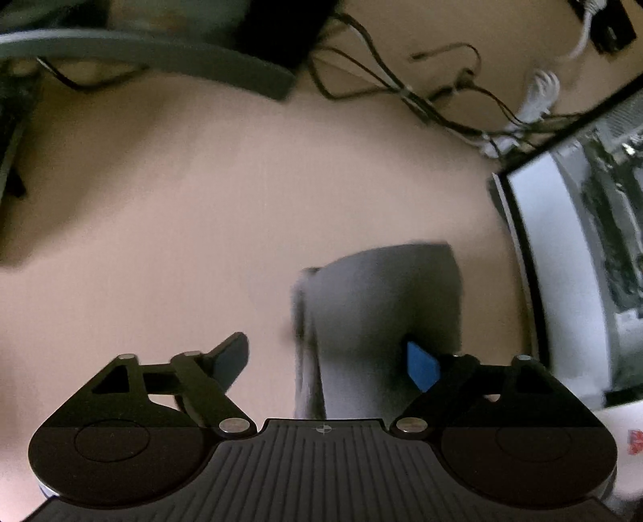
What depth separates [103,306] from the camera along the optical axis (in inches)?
5.49

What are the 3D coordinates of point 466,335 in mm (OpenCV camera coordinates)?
(143, 70, 271)

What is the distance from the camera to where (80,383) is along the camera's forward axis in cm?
11.8

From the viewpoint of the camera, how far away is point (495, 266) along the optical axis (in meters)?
0.34

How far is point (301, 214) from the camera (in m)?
0.23

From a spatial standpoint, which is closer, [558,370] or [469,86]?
[558,370]

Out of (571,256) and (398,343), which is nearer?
(398,343)

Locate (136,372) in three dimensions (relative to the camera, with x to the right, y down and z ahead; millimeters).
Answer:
(-57, 34, 77)

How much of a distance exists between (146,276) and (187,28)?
0.14 m

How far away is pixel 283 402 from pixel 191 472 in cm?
13.4

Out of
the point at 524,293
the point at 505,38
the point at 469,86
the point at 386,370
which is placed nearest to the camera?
the point at 386,370

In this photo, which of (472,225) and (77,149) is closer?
(77,149)

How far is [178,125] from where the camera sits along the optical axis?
0.20 m

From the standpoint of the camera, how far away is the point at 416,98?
33.9 cm

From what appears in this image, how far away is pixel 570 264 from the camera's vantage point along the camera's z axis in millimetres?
285

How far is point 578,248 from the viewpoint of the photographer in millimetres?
276

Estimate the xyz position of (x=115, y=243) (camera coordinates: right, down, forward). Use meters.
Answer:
(-0.126, -0.013, 0.154)

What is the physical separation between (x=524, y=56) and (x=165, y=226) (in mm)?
448

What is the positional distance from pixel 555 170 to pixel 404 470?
43.7cm

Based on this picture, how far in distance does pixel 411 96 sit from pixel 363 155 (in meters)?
0.14

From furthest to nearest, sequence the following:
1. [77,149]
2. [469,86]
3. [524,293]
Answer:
[524,293] → [469,86] → [77,149]

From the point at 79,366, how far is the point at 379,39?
40.5 cm

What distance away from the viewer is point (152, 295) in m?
0.16
